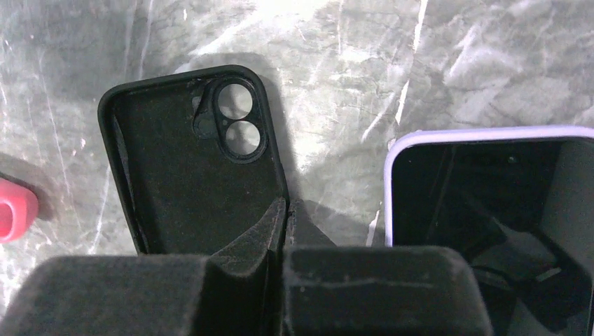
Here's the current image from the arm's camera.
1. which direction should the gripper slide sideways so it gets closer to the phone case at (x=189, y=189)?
left
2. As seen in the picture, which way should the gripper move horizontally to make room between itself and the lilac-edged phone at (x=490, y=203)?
left
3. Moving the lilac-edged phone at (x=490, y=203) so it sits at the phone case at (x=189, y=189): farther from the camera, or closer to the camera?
farther
